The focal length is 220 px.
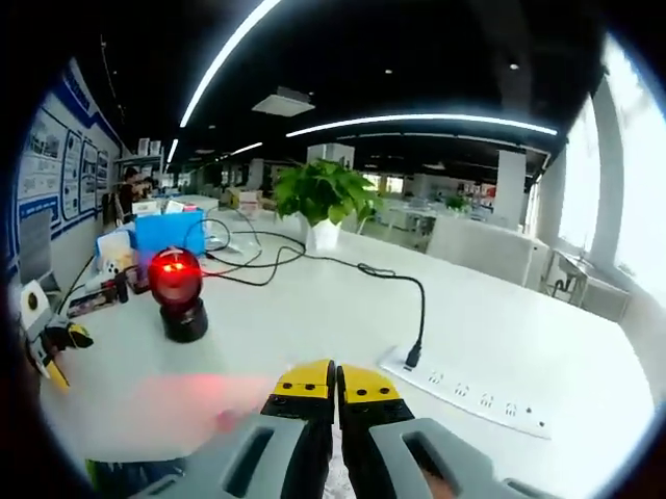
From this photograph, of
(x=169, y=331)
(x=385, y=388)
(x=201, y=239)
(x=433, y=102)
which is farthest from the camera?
(x=433, y=102)

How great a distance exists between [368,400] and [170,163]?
7045 mm

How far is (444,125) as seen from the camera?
141.20 inches

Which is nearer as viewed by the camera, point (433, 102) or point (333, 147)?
point (433, 102)

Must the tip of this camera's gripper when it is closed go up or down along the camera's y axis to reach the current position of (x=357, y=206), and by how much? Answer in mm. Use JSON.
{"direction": "up", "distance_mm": 209}

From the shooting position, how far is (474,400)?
0.203 m

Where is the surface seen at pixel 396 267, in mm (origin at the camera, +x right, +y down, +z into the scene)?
(155, 34, 663)

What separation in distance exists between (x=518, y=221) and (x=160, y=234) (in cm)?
548.7

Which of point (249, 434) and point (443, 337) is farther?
point (443, 337)

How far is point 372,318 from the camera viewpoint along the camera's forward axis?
1.270ft

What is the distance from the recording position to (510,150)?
3.486 m

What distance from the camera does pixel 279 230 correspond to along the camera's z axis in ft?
3.256

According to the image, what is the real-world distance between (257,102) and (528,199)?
6.451 m

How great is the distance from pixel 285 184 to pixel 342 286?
13.67 inches

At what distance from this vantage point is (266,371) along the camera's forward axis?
0.790ft

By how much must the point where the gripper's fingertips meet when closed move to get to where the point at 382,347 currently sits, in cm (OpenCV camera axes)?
(4.3, 8.3, 18.6)

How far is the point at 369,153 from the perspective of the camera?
5.473m

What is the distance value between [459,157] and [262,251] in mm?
5607

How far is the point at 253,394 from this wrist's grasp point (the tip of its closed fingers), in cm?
17.3

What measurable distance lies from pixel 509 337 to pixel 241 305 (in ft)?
1.732

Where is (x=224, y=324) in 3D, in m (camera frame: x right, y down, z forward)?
(-0.202, 0.113, 0.313)

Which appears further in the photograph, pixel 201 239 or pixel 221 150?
pixel 221 150

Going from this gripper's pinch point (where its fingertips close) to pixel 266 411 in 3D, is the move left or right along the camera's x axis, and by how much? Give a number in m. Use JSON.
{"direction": "left", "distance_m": 0.039}

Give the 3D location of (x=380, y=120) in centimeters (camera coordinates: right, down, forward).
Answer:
(66.5, -268.7, 370.1)

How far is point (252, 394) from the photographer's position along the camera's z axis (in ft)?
0.658

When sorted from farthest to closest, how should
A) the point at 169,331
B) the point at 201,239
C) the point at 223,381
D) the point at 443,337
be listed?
the point at 201,239 → the point at 443,337 → the point at 169,331 → the point at 223,381

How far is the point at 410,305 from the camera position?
44.7 cm
